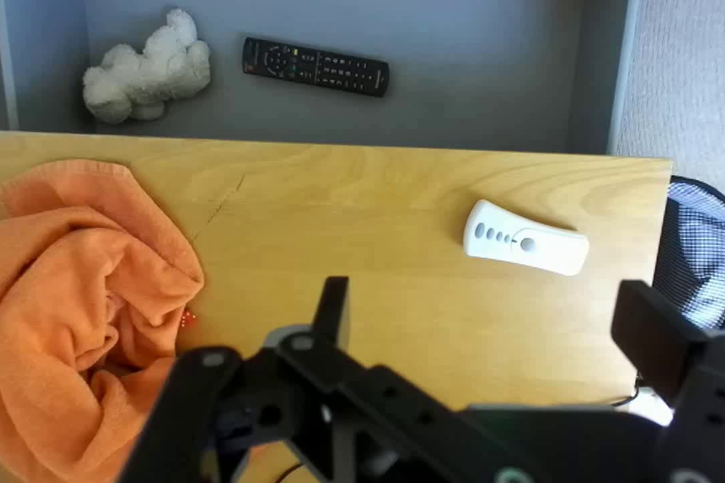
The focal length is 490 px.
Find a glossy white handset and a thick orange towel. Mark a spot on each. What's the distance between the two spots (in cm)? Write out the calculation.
Glossy white handset: at (546, 246), depth: about 53.0 cm
Thick orange towel: at (42, 288), depth: about 46.5 cm
Offset in the image plane: about 49.8 cm
Depth offset = 53.0 - 46.5 = 6.5 cm
Total distance = sqrt(offset in the image plane^2 + depth offset^2) = sqrt(49.8^2 + 6.5^2) = 50.2 cm
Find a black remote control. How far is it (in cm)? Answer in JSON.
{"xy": [316, 67], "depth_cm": 70.4}
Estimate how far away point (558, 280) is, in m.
0.563
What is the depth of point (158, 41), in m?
0.691
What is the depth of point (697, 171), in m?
1.261
